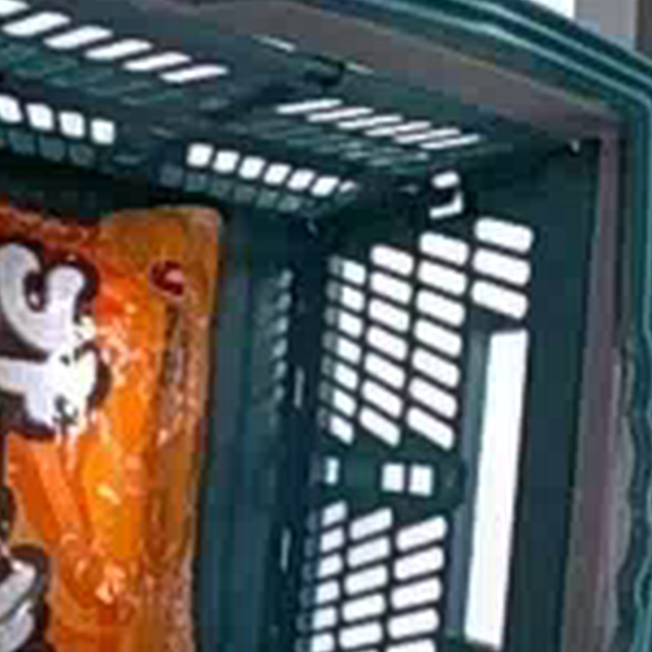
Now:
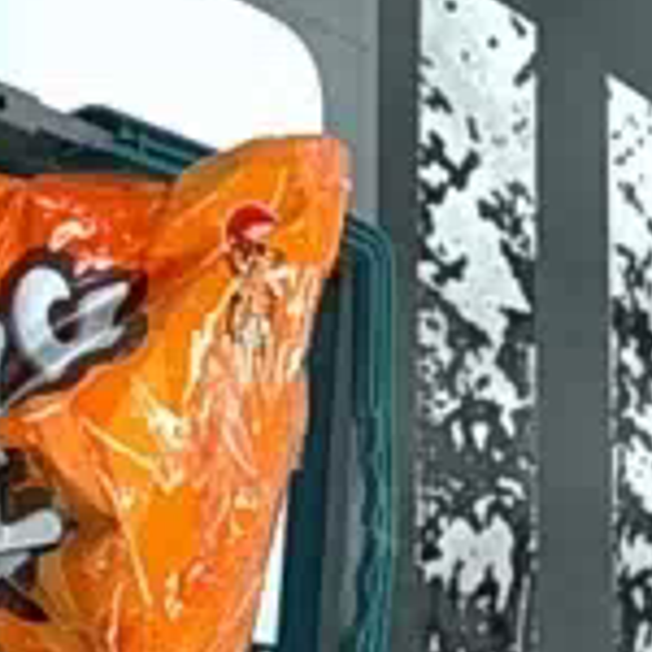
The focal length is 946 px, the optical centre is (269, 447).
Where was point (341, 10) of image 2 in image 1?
out of view
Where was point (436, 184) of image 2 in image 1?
out of view
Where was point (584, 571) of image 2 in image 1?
out of view
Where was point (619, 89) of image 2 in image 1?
out of view
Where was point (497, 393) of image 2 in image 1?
out of view
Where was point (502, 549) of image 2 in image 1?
out of view
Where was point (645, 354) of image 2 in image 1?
out of view
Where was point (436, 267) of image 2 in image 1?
out of view
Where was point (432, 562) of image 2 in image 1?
out of view
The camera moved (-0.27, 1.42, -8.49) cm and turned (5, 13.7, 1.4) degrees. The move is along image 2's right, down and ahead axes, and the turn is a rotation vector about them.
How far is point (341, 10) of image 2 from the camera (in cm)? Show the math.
Match in image 1: out of view, so can't triangulate
Estimated depth ≈ 167.3 cm
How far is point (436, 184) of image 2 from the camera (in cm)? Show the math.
Match in image 1: out of view, so can't triangulate
Estimated depth ≈ 185.3 cm
